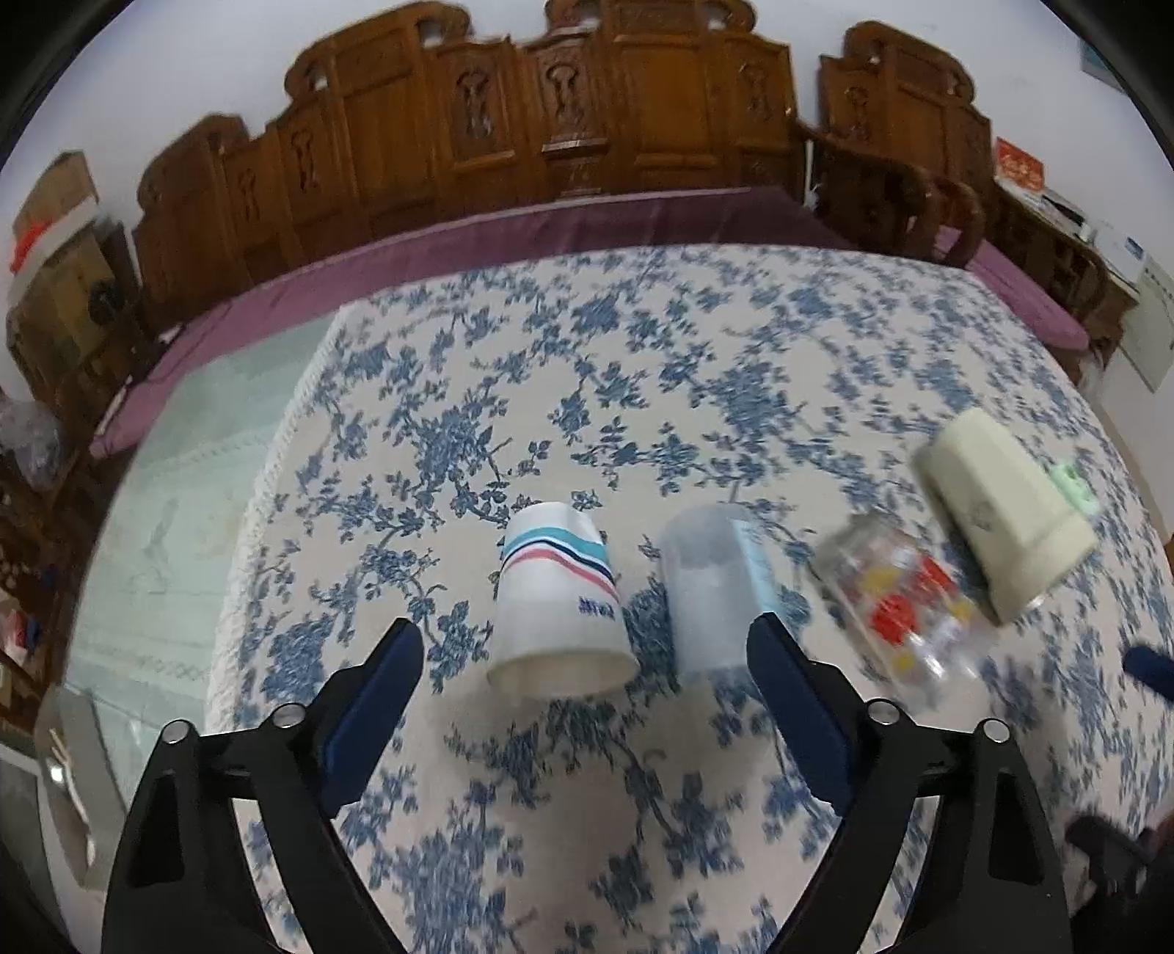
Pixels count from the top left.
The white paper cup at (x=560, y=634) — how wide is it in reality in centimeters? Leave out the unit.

5.7

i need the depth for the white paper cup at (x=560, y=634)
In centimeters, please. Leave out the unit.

18.1

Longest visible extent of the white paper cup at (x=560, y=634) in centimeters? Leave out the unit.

10.5

